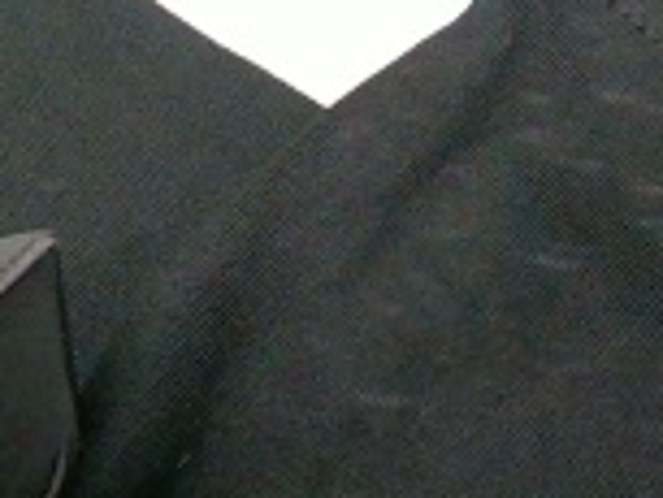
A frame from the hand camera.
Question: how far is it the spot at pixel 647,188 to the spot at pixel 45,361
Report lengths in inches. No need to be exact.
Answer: Straight line: 3 in.

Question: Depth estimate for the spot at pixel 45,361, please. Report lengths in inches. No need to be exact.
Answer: Estimated at 3 in.

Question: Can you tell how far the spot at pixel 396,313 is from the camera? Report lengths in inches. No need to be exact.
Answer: Close to 4 in.

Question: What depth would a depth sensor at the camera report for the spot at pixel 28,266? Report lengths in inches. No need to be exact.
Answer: I'd say 3 in.

